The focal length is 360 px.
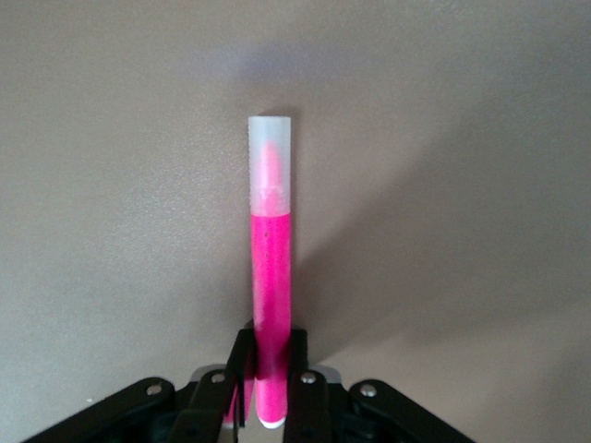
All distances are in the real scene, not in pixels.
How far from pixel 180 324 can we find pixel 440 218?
0.112 m

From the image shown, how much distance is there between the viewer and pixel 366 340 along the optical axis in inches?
5.69

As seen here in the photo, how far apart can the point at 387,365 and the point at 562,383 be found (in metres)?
0.070

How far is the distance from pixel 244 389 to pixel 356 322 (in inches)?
1.96

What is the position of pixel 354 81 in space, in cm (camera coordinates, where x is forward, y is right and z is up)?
(11.9, 1.9, 4.7)

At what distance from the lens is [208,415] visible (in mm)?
94

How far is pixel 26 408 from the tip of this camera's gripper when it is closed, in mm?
121

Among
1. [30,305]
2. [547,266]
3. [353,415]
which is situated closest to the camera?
[353,415]

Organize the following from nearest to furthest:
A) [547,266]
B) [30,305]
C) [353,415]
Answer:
1. [353,415]
2. [547,266]
3. [30,305]

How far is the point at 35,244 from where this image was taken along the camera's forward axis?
5.69 inches

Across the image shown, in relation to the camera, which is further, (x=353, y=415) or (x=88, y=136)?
(x=88, y=136)

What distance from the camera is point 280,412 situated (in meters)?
0.145

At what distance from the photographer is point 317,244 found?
13.6cm

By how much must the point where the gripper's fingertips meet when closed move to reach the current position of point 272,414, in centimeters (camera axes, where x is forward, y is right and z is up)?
(-1.9, 0.1, -1.9)

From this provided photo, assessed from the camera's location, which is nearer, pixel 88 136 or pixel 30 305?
pixel 88 136

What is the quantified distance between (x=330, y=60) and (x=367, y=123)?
0.024m

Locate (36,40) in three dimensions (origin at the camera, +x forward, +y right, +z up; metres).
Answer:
(0.123, -0.091, 0.064)

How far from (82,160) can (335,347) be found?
4.85 inches

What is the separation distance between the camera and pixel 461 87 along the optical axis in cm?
11.7

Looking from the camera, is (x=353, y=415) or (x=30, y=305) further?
(x=30, y=305)

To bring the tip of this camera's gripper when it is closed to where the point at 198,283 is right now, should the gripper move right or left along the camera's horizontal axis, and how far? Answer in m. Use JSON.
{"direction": "left", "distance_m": 0.029}

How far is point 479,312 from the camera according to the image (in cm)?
13.7

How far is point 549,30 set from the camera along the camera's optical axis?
0.366 ft

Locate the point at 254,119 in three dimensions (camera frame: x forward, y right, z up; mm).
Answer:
(120, -15, 35)

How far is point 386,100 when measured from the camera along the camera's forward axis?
0.120 meters

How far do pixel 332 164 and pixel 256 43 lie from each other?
0.048 metres

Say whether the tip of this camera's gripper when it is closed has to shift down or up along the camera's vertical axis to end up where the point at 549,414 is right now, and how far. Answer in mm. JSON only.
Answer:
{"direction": "down", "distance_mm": 19}
